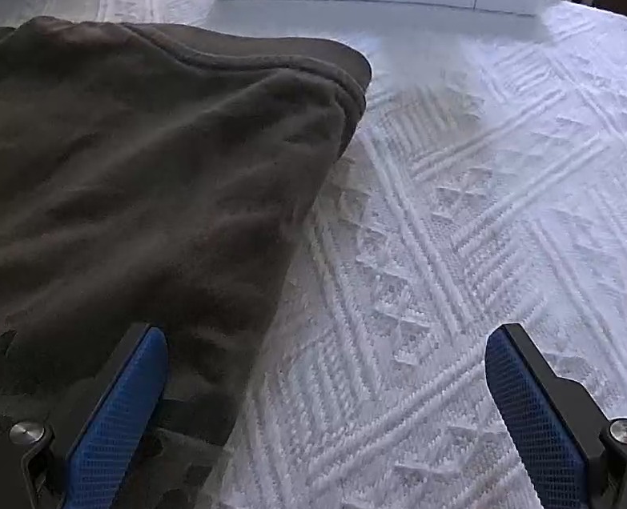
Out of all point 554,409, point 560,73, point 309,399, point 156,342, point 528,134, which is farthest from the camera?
point 560,73

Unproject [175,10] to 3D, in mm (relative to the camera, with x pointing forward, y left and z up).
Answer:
(248, 80, 138)

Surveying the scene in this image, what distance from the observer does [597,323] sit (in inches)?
5.43

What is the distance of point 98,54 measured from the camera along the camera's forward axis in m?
0.17

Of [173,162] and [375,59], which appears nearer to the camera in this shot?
[173,162]

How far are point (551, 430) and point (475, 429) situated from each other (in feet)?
0.17

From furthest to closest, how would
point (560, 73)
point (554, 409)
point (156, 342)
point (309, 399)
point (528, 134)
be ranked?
point (560, 73) > point (528, 134) > point (309, 399) > point (156, 342) > point (554, 409)

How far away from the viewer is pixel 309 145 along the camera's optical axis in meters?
0.14

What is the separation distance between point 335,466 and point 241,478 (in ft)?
0.08

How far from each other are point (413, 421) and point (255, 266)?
6.0 cm

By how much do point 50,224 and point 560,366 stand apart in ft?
0.54

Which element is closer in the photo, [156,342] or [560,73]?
[156,342]

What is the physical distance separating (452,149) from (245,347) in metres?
0.11

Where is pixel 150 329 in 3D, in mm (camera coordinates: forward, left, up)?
(109, 37, -18)

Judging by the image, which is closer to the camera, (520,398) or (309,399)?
(520,398)

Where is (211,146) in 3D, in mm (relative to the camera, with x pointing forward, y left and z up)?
(146, 31, 32)

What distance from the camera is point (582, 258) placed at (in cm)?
15.1

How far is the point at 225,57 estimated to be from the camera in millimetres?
166

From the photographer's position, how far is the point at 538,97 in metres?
0.20

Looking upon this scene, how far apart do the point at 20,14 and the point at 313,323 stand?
0.29 metres

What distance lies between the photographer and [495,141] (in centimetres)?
18.2

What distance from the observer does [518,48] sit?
217 mm

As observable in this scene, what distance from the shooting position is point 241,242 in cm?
12.8
